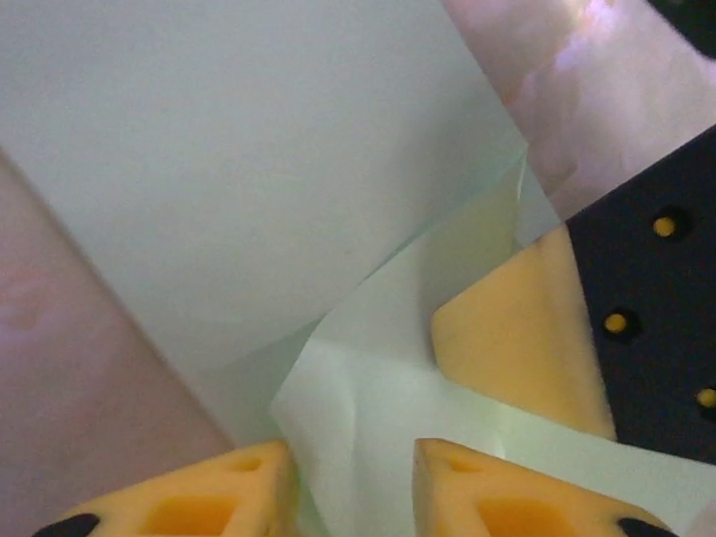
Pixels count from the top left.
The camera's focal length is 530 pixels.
Question: Can you tell me whether pixel (197, 518) or pixel (351, 362) is closer to the camera?
Answer: pixel (197, 518)

Question: Can you tell me whether pixel (297, 401) or pixel (641, 462) is closer to the camera?
Answer: pixel (297, 401)

Question: Can you tell me whether pixel (509, 178) or pixel (50, 410) is closer to the camera?
Answer: pixel (50, 410)

Question: What depth would a depth sensor at the camera report for pixel (27, 191)?
Answer: approx. 8.4 cm

Question: How far off is pixel (641, 462) from pixel (297, 401)?
Answer: approx. 10.6 cm

Question: How long would a straight line from pixel (50, 410) to pixel (27, 191) be?
Answer: approx. 3.6 cm

Question: Determine the distance from pixel (197, 518) to pixel (351, 362).
Answer: approx. 4.5 cm

